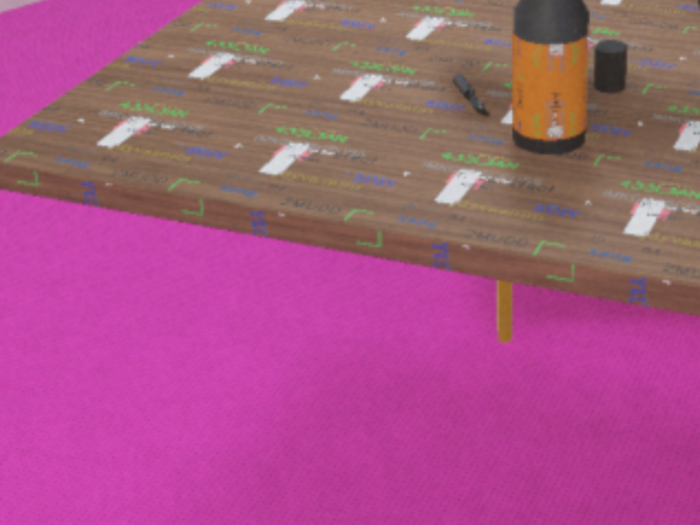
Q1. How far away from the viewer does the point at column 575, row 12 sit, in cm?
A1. 129

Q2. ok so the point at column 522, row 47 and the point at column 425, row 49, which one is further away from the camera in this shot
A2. point at column 425, row 49

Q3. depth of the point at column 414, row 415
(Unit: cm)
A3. 254

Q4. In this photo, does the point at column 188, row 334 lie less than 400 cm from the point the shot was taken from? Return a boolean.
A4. true

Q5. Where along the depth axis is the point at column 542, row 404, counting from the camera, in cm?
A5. 255

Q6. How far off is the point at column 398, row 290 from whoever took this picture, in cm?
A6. 290

